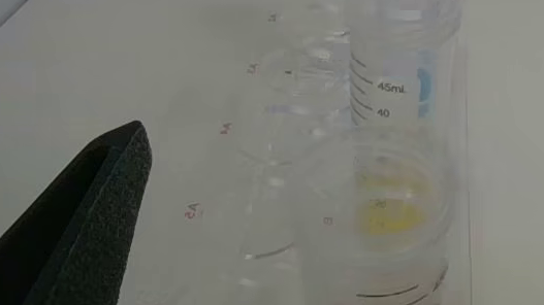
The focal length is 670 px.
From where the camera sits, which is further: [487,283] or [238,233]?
[238,233]

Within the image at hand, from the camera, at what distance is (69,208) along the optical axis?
0.330 feet

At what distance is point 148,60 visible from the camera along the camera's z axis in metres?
0.381

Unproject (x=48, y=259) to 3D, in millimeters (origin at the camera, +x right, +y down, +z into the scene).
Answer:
(-29, 14, 93)

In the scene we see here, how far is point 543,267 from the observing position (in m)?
0.257

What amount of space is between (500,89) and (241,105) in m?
0.140

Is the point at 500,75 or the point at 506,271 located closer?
the point at 506,271

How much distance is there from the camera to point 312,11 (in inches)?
16.55

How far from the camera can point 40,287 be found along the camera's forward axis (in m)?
0.085

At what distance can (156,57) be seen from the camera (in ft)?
1.256

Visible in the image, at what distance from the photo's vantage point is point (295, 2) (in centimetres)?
43.0

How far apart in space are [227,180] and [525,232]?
0.434 ft

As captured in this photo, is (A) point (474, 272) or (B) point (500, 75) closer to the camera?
(A) point (474, 272)

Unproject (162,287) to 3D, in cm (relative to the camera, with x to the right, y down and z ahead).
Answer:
(-4.0, 5.1, 25.8)

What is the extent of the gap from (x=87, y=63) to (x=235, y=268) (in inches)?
6.80

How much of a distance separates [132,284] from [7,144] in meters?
0.111

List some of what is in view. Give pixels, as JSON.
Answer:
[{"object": "blue tube", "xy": [424, 90]}]

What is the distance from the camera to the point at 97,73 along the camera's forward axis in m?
0.371
